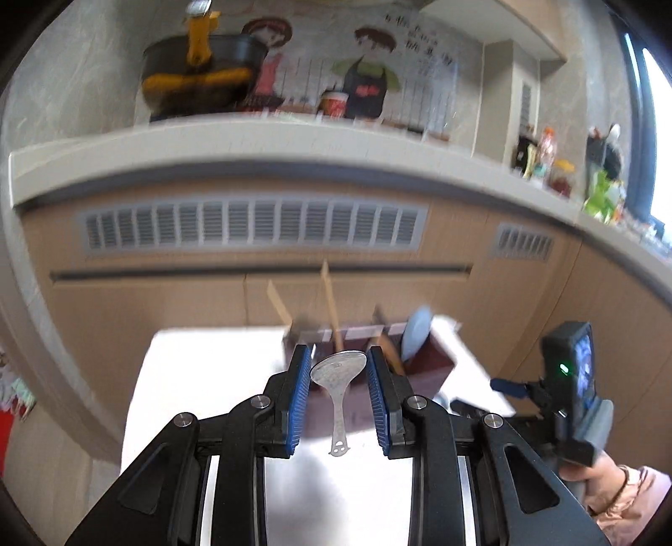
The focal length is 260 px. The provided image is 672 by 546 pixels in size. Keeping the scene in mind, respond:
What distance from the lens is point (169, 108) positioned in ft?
1.18

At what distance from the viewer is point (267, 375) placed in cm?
34.0

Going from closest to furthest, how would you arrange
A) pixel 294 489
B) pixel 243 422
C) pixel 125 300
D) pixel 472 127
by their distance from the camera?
pixel 243 422, pixel 294 489, pixel 125 300, pixel 472 127

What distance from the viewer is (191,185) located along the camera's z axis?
291mm

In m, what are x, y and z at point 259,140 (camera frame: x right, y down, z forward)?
(-0.093, -0.172, 0.268)

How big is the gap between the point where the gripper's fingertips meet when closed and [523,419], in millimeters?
192

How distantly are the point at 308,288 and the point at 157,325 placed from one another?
0.939 feet

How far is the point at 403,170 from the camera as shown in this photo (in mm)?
330

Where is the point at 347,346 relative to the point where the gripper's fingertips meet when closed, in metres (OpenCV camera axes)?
(0.012, 0.037, 0.161)

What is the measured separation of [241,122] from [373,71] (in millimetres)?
750

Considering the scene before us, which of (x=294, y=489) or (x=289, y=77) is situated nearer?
(x=294, y=489)

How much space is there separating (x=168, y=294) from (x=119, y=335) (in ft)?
0.56

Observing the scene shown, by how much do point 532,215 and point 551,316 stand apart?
369 millimetres

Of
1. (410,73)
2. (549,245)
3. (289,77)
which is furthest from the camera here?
(410,73)

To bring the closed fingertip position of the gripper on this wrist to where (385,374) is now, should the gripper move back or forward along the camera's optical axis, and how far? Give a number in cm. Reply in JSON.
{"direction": "back", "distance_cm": 3.4}

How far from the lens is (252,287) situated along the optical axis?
0.39m

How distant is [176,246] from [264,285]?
15.4 cm

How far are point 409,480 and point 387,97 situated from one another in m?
1.04

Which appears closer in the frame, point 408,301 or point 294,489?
point 294,489

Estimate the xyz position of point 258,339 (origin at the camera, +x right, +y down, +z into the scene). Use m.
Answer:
(-0.126, 0.091, 0.401)

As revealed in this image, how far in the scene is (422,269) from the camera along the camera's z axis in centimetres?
46.2

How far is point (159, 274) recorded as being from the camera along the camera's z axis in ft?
1.14

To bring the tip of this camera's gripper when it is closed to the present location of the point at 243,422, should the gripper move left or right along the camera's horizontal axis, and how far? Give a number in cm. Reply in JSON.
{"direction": "left", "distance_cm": 2.8}

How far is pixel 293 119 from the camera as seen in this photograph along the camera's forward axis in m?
0.26

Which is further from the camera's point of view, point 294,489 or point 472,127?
point 472,127

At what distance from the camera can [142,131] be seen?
8.34 inches

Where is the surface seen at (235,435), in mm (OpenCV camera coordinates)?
(-29, 43, 60)
